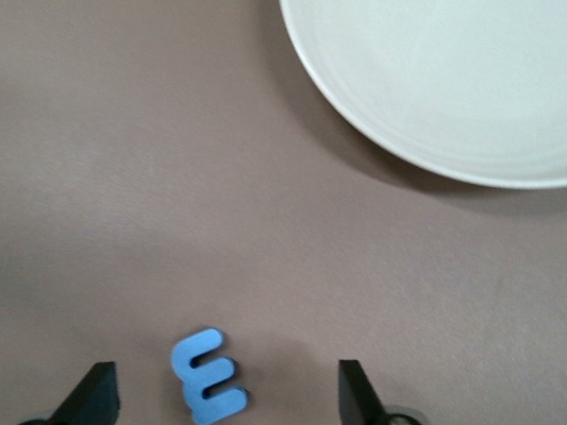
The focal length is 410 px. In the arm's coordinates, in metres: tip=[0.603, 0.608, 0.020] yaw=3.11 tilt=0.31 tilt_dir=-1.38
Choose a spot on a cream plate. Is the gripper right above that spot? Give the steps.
Cream plate: at (459, 66)
Spot straight below the gripper: (232, 365)
Error right in the image ≈ 0.111 m
Error up in the image ≈ 0.139 m
Image right, in the arm's axes = (cos(yaw), sin(yaw)) = (cos(3.11), sin(3.11)) = (-1.000, 0.032)
Image up, in the arm's axes = (-sin(yaw), cos(yaw)) = (-0.032, -1.000)
Move = error right × image right + error up × image up = 0.111 × (-1.000, 0.032) + 0.139 × (-0.032, -1.000) = (-0.115, -0.135) m
New position = tip + move = (0.603, 0.608) + (-0.115, -0.135) = (0.488, 0.473) m
Length of the move = √((-0.115)² + (-0.135)²) = 0.177 m
Lined up (within 0.02 m)? 0.177 ≥ 0.02, so no
